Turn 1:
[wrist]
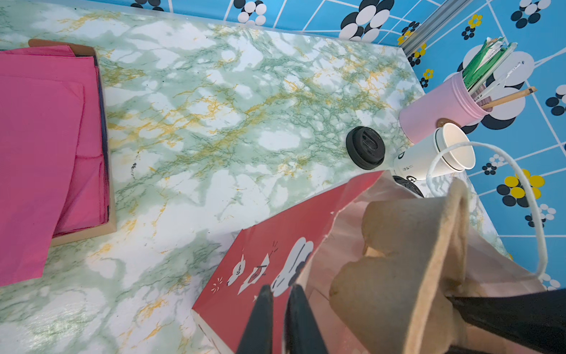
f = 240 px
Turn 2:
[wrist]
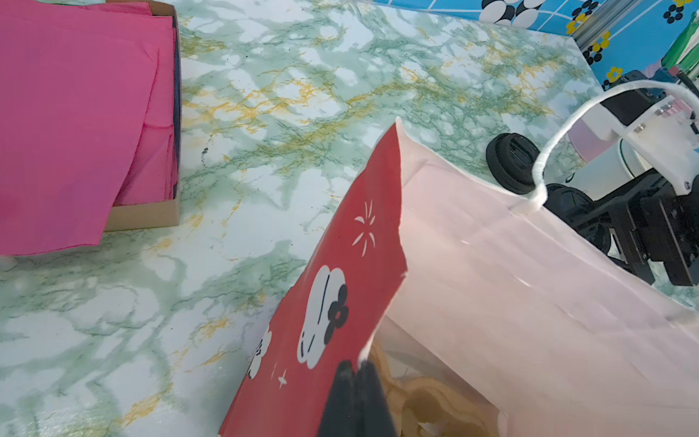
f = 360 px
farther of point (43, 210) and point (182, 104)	point (182, 104)
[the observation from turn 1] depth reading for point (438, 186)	59.9 centimeters
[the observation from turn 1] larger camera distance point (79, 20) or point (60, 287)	point (79, 20)
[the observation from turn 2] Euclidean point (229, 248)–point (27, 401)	16.5 centimeters
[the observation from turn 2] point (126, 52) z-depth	33.1 centimeters
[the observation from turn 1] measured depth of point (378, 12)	62.1 centimeters
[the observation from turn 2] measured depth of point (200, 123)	38.0 centimeters
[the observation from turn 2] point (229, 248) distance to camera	35.1 centimeters
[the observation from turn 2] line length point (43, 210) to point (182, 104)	13.9 centimeters
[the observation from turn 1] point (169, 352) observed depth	28.1 centimeters
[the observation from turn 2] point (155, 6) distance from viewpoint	34.7 centimeters
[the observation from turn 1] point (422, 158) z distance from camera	48.3 centimeters
